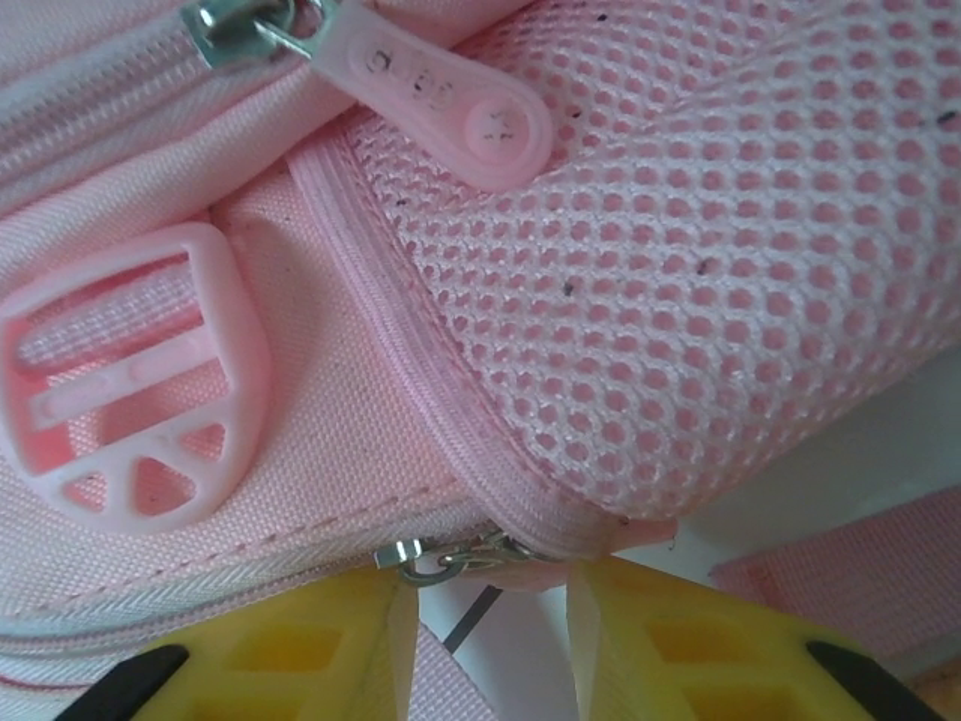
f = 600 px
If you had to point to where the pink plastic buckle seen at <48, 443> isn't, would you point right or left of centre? Right
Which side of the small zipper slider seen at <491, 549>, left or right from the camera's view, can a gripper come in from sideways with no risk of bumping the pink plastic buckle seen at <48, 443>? Right
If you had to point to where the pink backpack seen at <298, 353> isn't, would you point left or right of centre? Right
